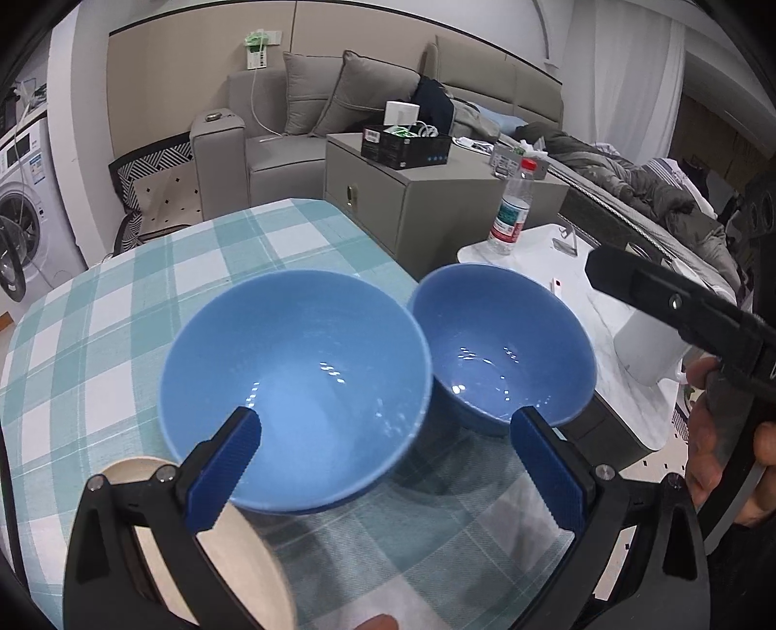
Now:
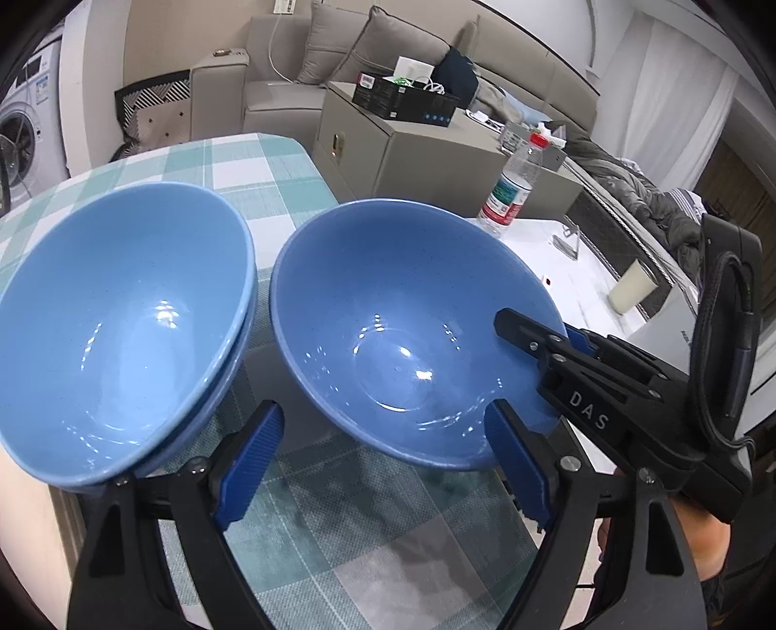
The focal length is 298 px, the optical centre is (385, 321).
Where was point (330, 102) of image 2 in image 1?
[334, 155]
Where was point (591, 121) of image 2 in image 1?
[560, 111]
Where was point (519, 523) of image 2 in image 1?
hidden
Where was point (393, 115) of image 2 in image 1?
[403, 165]
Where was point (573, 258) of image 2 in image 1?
[574, 255]
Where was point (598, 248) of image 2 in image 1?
[593, 237]
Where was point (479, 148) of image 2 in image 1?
[479, 179]
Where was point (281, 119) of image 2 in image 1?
[285, 175]
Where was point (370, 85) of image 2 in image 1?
[376, 139]
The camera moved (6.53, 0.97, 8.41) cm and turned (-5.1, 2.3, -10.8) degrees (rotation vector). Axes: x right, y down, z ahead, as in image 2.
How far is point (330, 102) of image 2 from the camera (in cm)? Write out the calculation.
In image 1: (334, 155)
Lens distortion: too large to triangulate
Depth ≈ 61.5 cm
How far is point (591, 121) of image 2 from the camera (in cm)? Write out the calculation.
In image 1: (560, 111)
Lens distortion: too large to triangulate
Depth ≈ 198.8 cm
